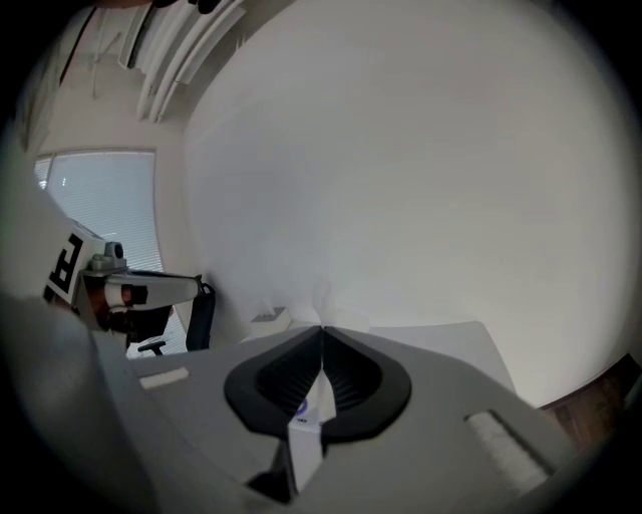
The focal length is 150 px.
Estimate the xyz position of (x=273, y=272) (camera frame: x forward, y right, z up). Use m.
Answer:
(0.585, -0.206, -0.076)

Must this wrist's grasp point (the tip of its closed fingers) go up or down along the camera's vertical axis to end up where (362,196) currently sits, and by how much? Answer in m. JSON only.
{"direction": "up", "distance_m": 0.199}

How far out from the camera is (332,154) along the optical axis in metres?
0.376

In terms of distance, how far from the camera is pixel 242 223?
0.623 metres

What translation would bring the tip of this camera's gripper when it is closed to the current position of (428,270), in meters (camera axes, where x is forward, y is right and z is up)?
(0.218, 0.260, 0.012)

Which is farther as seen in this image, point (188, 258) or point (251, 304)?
point (188, 258)

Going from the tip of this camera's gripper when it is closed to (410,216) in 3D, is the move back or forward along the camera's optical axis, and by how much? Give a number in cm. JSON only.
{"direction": "forward", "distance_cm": 21.6}

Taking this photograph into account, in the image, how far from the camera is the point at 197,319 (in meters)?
0.803

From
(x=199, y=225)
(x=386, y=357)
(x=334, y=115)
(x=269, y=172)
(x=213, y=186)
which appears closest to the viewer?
(x=386, y=357)

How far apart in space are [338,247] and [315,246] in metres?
0.077

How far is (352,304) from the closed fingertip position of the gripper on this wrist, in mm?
367

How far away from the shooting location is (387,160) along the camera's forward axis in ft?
1.036

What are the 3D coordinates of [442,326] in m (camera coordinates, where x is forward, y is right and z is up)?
(0.319, 0.315, -0.195)

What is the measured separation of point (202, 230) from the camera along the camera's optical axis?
860 mm

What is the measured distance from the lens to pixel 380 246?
372mm

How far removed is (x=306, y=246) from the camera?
0.482 m

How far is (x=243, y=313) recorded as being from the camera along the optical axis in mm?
784

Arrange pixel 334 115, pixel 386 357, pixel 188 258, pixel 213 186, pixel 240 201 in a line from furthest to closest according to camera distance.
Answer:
pixel 188 258 → pixel 213 186 → pixel 240 201 → pixel 334 115 → pixel 386 357

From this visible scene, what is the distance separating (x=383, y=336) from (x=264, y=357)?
1.366 ft

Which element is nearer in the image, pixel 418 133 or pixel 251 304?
pixel 418 133

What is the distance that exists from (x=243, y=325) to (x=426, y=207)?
106.3cm

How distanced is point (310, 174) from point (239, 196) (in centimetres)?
38.7

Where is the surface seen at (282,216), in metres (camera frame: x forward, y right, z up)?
(0.505, -0.146, 0.129)

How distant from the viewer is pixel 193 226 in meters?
0.943

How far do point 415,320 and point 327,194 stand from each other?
43.2cm

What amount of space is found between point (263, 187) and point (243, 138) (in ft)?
0.978

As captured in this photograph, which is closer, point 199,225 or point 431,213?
point 431,213
